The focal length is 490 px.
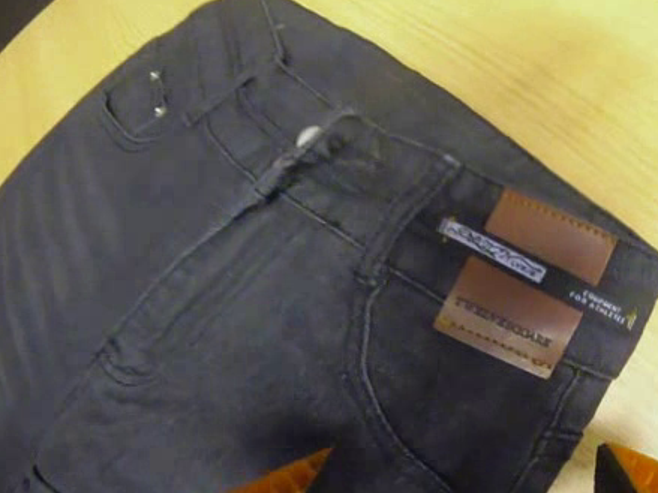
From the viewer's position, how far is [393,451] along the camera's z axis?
0.15 meters

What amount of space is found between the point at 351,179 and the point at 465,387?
0.10 m

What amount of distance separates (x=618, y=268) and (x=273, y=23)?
0.769 ft

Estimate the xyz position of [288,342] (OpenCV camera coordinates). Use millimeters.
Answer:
(-16, 40, 178)

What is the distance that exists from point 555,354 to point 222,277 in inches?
5.27

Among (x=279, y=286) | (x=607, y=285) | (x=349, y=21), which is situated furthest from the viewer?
(x=349, y=21)

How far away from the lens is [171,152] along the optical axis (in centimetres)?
23.1

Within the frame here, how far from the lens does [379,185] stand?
189 mm

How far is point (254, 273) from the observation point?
192 millimetres

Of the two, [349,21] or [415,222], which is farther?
[349,21]

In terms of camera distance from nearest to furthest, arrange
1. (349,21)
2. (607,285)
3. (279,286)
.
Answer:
(607,285), (279,286), (349,21)

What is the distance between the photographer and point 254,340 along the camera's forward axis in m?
0.18

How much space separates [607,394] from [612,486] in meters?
0.05

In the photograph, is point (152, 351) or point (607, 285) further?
point (152, 351)

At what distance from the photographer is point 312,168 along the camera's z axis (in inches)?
7.92

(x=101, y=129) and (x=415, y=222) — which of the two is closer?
(x=415, y=222)

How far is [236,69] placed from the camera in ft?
0.79

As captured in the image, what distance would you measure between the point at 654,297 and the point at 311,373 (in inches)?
5.25

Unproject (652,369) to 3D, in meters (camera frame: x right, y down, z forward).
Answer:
(0.115, 0.052, 0.141)

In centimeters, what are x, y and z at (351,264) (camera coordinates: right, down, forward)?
(0.8, 0.8, 18.0)

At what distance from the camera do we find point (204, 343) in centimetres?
18.9

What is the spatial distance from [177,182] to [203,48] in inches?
4.11

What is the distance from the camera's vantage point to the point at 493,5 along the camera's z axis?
0.22m
